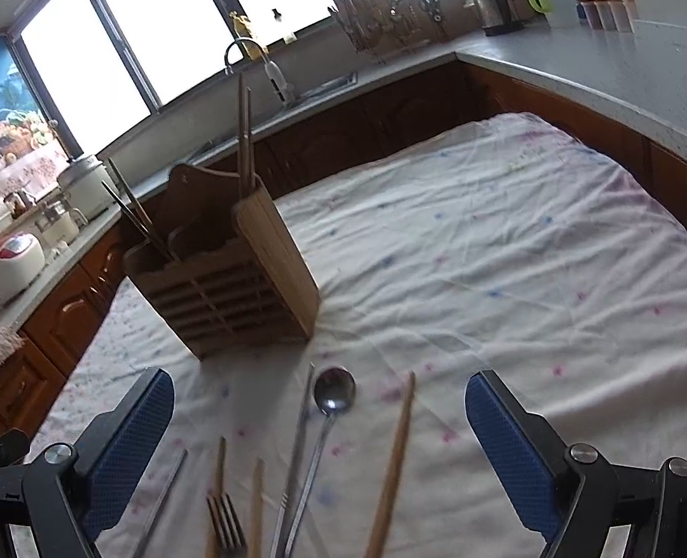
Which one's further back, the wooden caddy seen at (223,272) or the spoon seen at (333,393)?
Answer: wooden caddy
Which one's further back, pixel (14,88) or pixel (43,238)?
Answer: pixel (14,88)
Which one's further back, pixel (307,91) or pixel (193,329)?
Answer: pixel (307,91)
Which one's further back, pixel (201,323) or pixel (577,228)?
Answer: pixel (201,323)
